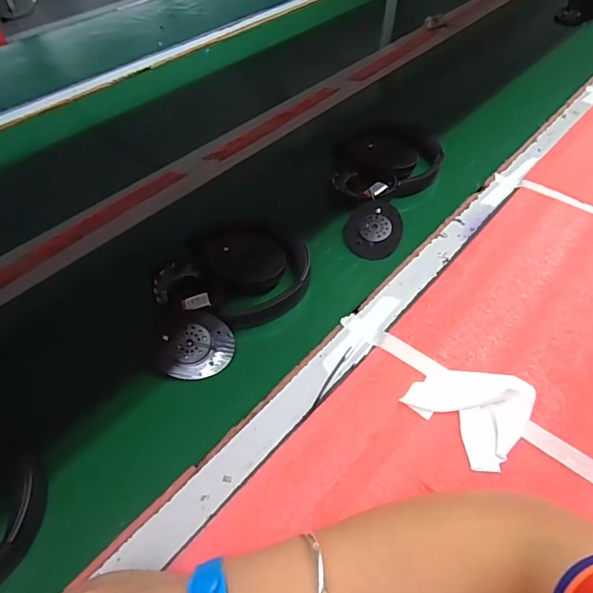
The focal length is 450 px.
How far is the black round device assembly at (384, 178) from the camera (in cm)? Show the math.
Edges: (383, 123), (383, 259)
Real span ≈ 18.5 cm
Span in pixels = 259 - 123 = 136 px
Distance = focal length · real span / span in pixels = 450 · 18.5 / 136 = 61.2 cm
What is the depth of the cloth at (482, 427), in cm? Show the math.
Edges: (399, 401), (535, 401)
Real span ≈ 12.3 cm
Span in pixels = 535 - 399 = 136 px
Distance = focal length · real span / span in pixels = 450 · 12.3 / 136 = 40.7 cm
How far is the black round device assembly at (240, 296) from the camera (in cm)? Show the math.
Edges: (156, 367), (299, 238)
Real span ≈ 21.3 cm
Span in pixels = √((299 - 156)² + (367 - 238)²) = 193 px
Distance = focal length · real span / span in pixels = 450 · 21.3 / 193 = 49.7 cm
